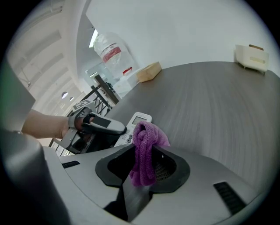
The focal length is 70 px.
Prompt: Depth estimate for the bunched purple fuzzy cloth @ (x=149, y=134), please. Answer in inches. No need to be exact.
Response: 4

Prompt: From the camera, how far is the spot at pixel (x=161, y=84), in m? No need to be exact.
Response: 0.32

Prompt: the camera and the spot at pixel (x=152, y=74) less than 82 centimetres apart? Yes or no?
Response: yes

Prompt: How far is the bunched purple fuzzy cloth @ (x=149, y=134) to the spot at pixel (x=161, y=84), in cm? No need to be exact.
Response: 30

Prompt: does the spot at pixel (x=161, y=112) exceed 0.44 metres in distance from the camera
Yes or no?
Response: no

